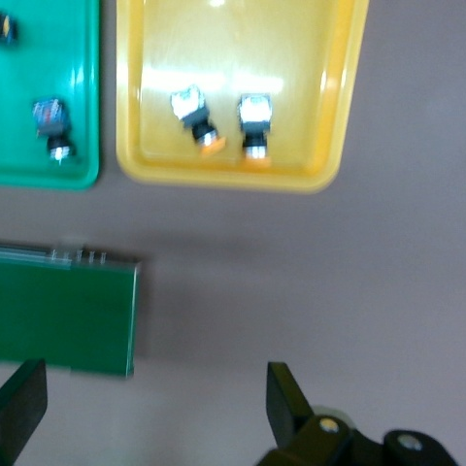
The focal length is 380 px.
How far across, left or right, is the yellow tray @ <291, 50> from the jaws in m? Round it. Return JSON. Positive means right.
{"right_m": 0.14}
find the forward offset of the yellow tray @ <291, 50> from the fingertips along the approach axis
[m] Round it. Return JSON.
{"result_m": 0.29}
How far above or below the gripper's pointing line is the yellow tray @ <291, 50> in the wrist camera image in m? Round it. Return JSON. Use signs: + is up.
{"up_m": 0.24}
